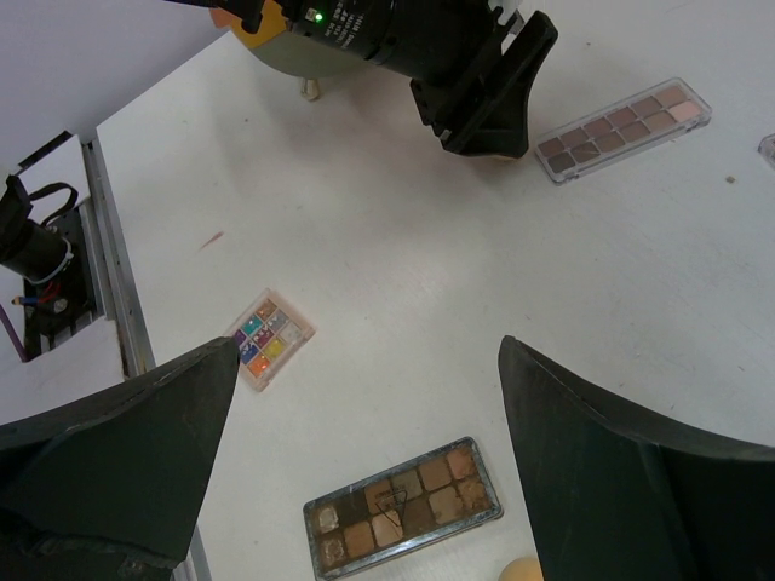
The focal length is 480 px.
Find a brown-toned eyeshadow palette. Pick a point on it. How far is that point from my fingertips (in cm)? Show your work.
Where the fingertips would meet: at (367, 350), depth ~ 14.9 cm
Brown-toned eyeshadow palette: at (437, 495), depth ~ 30.9 cm
Forward = object depth - fingertip depth = 30.9 - 14.9 = 16.0 cm
Right of the fingertips ~ 3.9 cm
Down from the fingertips ~ 11.3 cm
Distance = sqrt(forward**2 + right**2 + down**2) = sqrt(16.0**2 + 3.9**2 + 11.3**2) = 20.0 cm
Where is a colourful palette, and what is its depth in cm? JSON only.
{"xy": [270, 332], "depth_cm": 42.5}
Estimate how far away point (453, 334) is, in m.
0.37
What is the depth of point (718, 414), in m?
0.28
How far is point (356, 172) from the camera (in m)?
0.49
